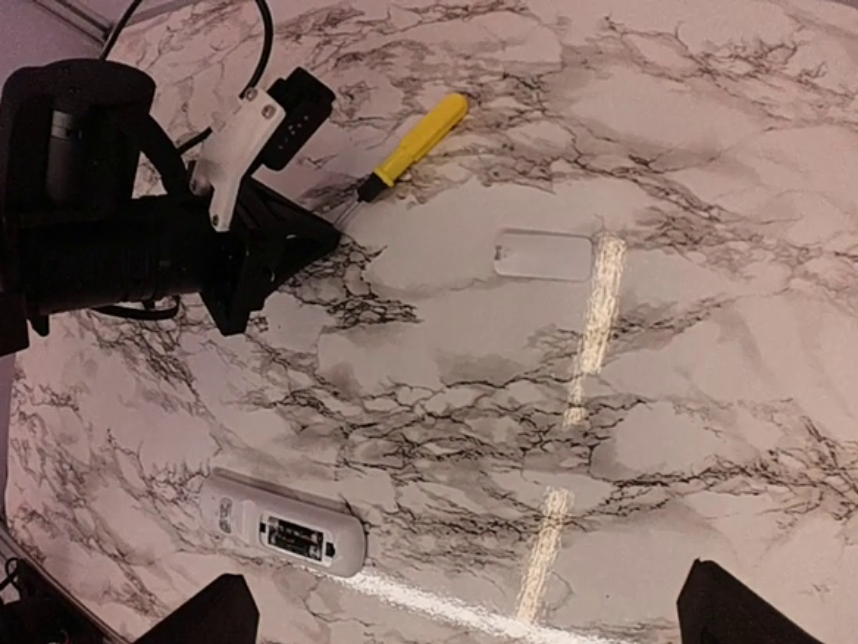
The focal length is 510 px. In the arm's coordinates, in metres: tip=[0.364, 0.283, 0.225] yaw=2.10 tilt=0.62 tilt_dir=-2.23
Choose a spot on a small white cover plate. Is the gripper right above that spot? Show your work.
Small white cover plate: at (545, 255)
Going straight down, the gripper lands at: (554, 468)
Error right in the image ≈ -0.001 m
Error up in the image ≈ 0.131 m
Image right, in the arm's axes = (cos(yaw), sin(yaw)) = (cos(2.10), sin(2.10)) = (-0.505, 0.863)
Image up, in the arm's axes = (-sin(yaw), cos(yaw)) = (-0.863, -0.505)
Move = error right × image right + error up × image up = -0.001 × (-0.505, 0.863) + 0.131 × (-0.863, -0.505) = (-0.113, -0.067) m
Target = tip + move = (0.364, 0.283) + (-0.113, -0.067) = (0.251, 0.216) m
Distance to move = √((-0.113)² + (-0.067)²) = 0.131 m
Lined up (within 0.02 m)? 0.131 ≥ 0.02, so no
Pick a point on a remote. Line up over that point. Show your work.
Remote: at (284, 527)
Going straight down, the gripper lands at: (554, 468)
Error right in the image ≈ -0.182 m
Error up in the image ≈ -0.045 m
Image right, in the arm's axes = (cos(yaw), sin(yaw)) = (cos(2.10), sin(2.10)) = (-0.505, 0.863)
Image up, in the arm's axes = (-sin(yaw), cos(yaw)) = (-0.863, -0.505)
Move = error right × image right + error up × image up = -0.182 × (-0.505, 0.863) + (-0.045) × (-0.863, -0.505) = (0.131, -0.134) m
Target = tip + move = (0.364, 0.283) + (0.131, -0.134) = (0.495, 0.149) m
Distance to move = √(0.131² + (-0.134)²) = 0.187 m
Lined up before the move (within 0.02 m)? 0.187 ≥ 0.02, so no
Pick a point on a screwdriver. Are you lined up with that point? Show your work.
Screwdriver: at (419, 143)
Going straight down, the gripper lands at: (554, 468)
Error right in the image ≈ -0.081 m
Error up in the image ≈ 0.216 m
Image right, in the arm's axes = (cos(yaw), sin(yaw)) = (cos(2.10), sin(2.10)) = (-0.505, 0.863)
Image up, in the arm's axes = (-sin(yaw), cos(yaw)) = (-0.863, -0.505)
Move = error right × image right + error up × image up = -0.081 × (-0.505, 0.863) + 0.216 × (-0.863, -0.505) = (-0.146, -0.179) m
Target = tip + move = (0.364, 0.283) + (-0.146, -0.179) = (0.218, 0.104) m
Distance to move = √((-0.146)² + (-0.179)²) = 0.231 m
Lined up (within 0.02 m)? 0.231 ≥ 0.02, so no
